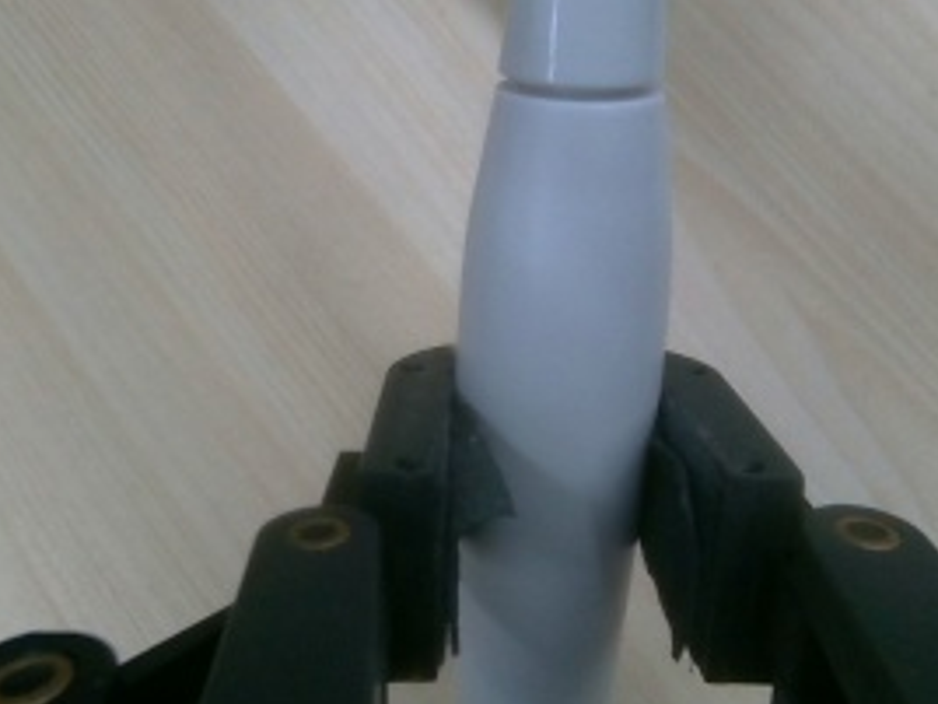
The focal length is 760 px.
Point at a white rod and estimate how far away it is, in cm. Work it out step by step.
Pixel: (561, 348)
Edge pixels: (460, 357), (663, 357)
Apparent size = 663 - 460 = 203 px
Actual size ≈ 2.3 cm
Depth = focal length · actual size / apparent size = 760 · 2.3 / 203 = 8.6 cm
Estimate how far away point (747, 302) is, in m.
0.187
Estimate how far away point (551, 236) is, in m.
0.078
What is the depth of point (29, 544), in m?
0.178
